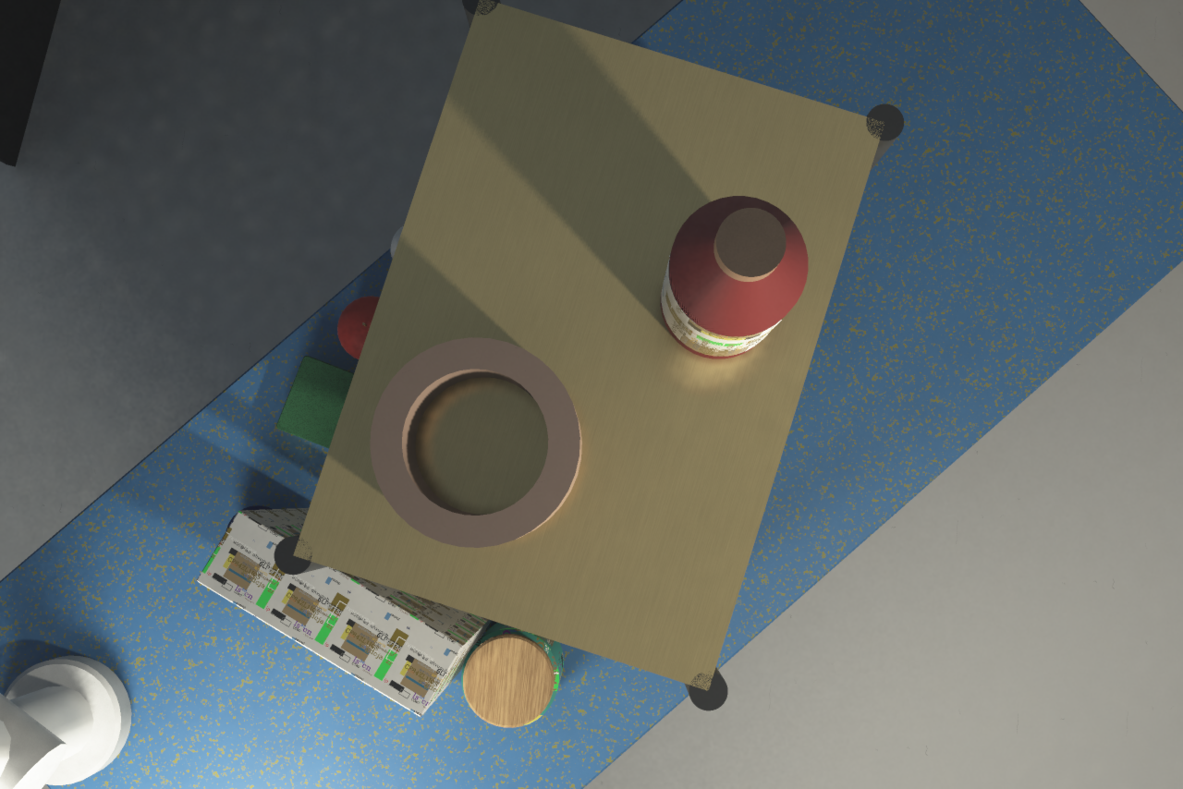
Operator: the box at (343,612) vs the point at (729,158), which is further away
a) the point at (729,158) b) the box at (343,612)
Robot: b) the box at (343,612)
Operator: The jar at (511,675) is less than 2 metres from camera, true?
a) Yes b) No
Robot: a) Yes
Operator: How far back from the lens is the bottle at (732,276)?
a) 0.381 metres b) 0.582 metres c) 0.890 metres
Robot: b) 0.582 metres
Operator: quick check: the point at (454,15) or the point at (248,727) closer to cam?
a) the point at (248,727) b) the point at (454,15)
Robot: a) the point at (248,727)
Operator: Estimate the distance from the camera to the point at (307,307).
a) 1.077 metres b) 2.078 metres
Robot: b) 2.078 metres
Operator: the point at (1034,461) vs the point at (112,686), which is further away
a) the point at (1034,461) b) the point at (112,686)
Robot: a) the point at (1034,461)
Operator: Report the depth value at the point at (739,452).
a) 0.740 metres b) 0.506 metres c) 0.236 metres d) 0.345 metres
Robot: a) 0.740 metres
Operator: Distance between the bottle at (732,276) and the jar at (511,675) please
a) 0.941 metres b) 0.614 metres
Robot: b) 0.614 metres
